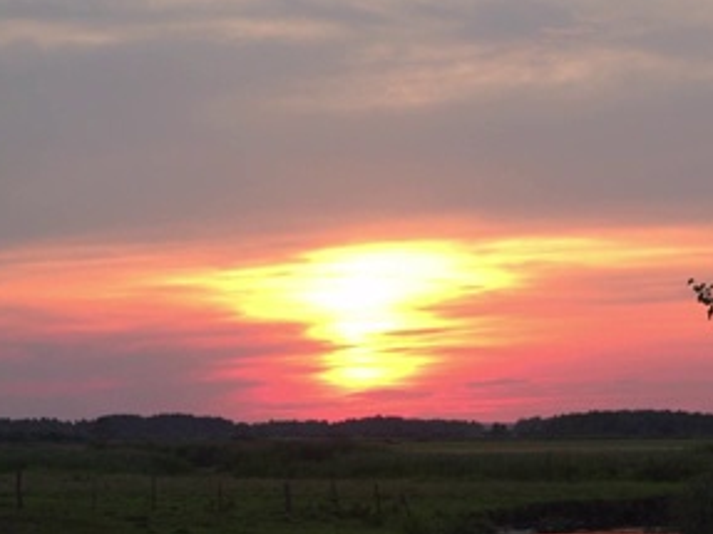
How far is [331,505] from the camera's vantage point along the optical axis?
7486cm

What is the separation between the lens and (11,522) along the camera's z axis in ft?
187

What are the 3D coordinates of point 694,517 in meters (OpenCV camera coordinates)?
(12.17, 9.04, 55.46)

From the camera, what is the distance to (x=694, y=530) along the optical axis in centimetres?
5452

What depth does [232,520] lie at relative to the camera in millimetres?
64000

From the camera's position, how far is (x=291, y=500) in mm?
78668

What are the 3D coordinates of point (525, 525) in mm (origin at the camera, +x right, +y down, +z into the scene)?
(8552, 13080, 78203)

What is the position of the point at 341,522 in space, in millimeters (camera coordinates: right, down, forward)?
(-619, 10664, 64604)

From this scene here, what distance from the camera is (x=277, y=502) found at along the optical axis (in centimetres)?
7794

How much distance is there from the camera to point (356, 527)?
203 feet

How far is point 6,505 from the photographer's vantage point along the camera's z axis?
69.2 m

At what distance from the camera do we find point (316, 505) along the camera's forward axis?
245ft
